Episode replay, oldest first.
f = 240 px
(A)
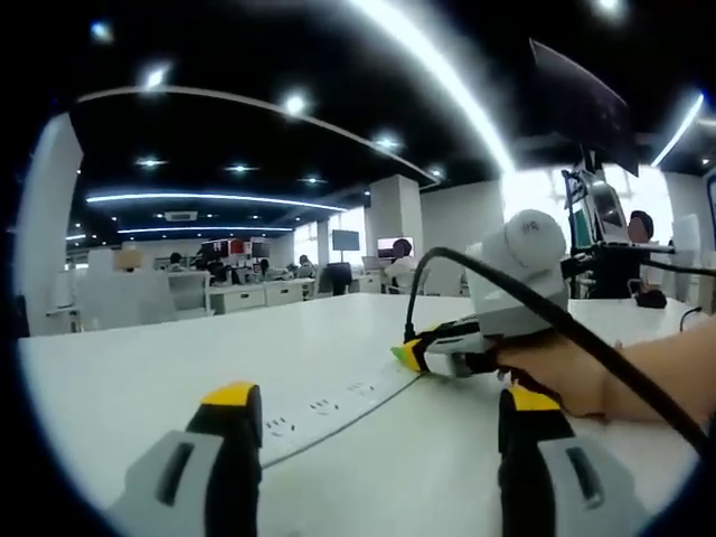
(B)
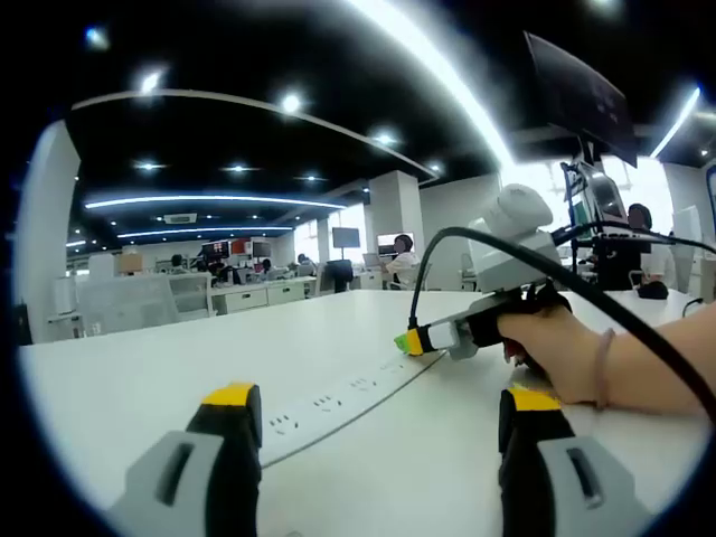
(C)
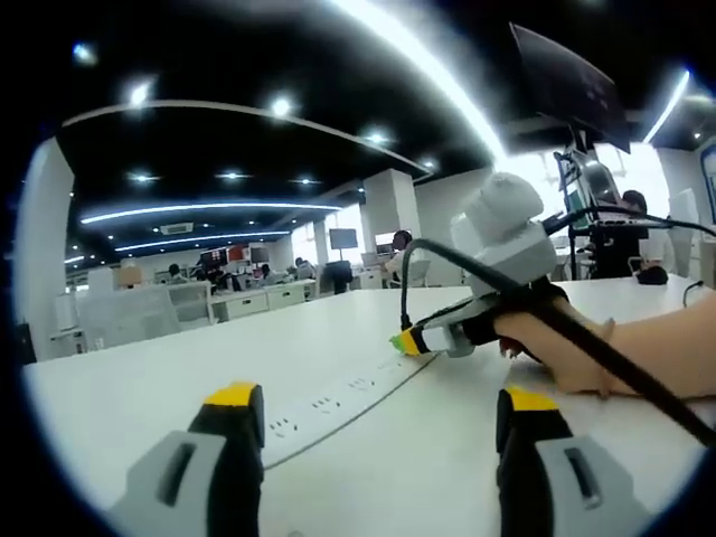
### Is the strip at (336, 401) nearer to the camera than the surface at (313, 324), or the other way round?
the strip at (336, 401)

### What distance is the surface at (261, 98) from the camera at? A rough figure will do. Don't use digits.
one hundred ninety-eight centimetres

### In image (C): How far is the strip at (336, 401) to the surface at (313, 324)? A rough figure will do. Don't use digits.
thirty-four centimetres

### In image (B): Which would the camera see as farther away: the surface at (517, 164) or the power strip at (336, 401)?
the surface at (517, 164)

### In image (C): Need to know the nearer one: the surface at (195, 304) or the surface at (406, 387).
the surface at (406, 387)

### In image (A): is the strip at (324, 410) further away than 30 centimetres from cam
nope

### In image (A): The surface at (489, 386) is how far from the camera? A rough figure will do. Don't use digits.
twenty centimetres

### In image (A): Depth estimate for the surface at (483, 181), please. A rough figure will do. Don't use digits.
four hundred seventy centimetres

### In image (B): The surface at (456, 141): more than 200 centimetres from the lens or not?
yep

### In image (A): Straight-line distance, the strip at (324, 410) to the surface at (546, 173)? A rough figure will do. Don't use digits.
five hundred thirty-six centimetres

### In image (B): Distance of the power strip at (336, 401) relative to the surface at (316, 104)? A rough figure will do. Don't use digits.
three hundred thirty-one centimetres

